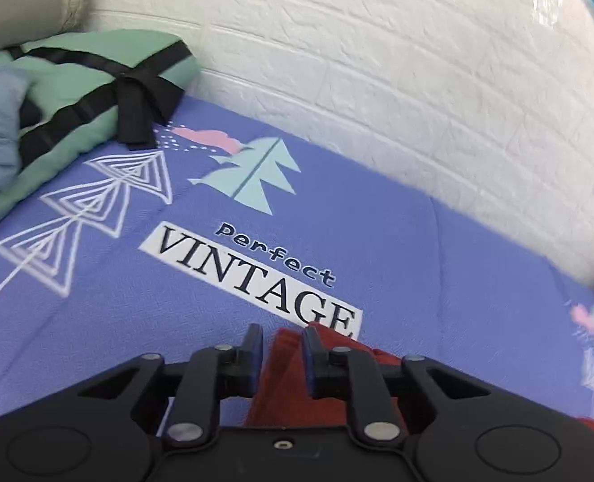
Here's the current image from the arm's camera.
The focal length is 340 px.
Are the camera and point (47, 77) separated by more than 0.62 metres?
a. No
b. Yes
a

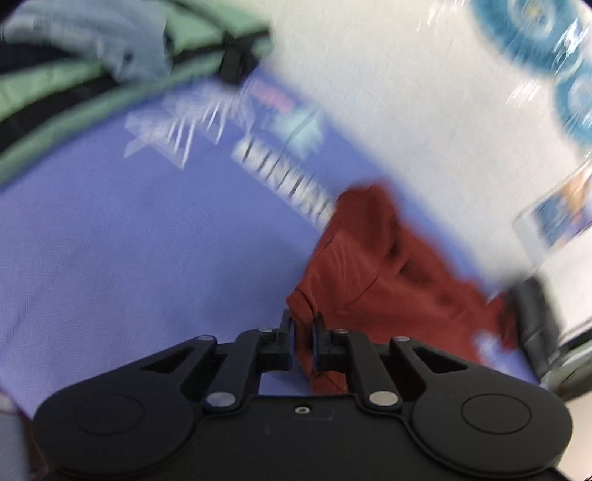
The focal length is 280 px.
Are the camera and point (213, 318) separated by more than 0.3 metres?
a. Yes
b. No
b

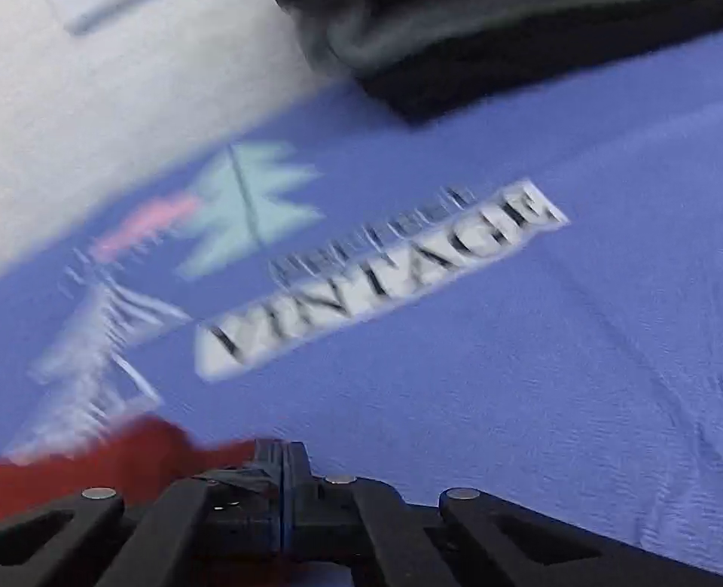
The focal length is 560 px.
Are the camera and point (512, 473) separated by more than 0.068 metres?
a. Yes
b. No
a

